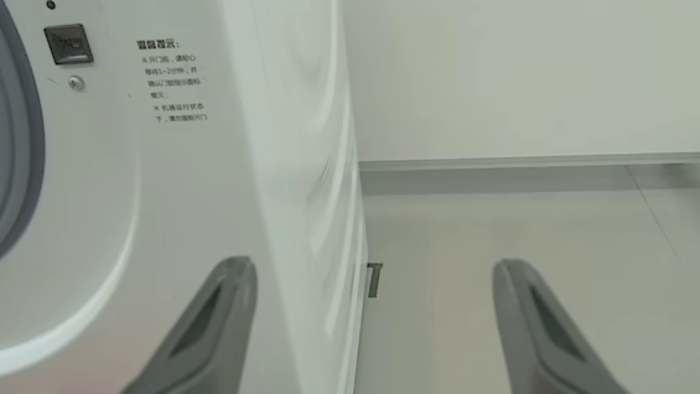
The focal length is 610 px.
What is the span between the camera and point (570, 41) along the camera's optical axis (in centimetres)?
88.7

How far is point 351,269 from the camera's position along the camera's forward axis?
0.698m

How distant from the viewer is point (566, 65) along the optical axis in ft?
2.955

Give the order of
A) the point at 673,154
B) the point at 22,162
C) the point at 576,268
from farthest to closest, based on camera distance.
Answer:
the point at 673,154
the point at 576,268
the point at 22,162

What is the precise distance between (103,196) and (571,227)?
74.7 cm

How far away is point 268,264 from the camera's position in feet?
1.168

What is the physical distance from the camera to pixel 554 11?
87.1 centimetres

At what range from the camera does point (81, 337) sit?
1.280 ft

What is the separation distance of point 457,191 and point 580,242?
24.4 cm

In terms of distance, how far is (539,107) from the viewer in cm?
93.3

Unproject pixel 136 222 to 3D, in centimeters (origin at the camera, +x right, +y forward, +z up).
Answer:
(-12.3, 34.6, -1.5)

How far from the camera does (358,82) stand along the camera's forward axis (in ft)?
3.089

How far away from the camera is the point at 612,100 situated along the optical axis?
36.11 inches

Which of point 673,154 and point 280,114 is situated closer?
point 280,114

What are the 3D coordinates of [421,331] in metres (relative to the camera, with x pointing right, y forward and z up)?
(0.087, 0.747, -0.168)

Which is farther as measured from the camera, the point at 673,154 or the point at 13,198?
the point at 673,154

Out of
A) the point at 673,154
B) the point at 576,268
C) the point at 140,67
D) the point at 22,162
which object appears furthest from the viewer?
the point at 673,154

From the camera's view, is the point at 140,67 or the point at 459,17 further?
the point at 459,17

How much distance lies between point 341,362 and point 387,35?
518 millimetres

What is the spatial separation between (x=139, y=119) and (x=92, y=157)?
2.12 inches

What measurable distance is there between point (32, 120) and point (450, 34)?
667 mm

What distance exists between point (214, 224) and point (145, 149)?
0.055 metres

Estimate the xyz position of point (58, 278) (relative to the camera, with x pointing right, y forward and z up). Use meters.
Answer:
(-0.192, 0.391, -0.053)
